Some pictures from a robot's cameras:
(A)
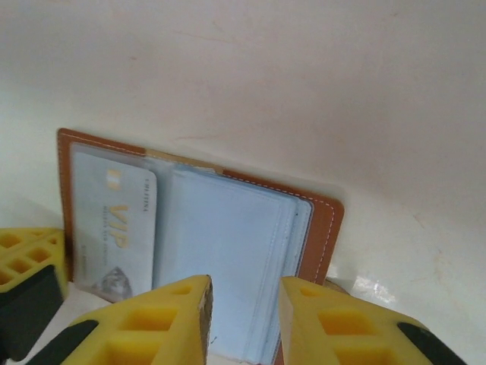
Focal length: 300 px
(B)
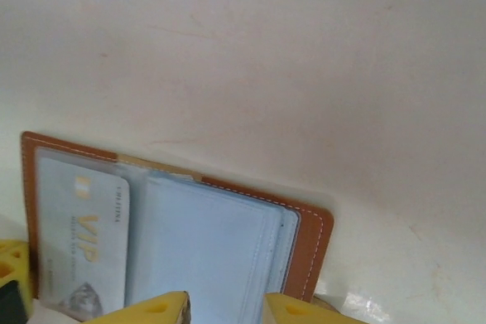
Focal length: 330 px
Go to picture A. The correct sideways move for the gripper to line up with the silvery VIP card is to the left.
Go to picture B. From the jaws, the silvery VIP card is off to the left as seen in the photo.
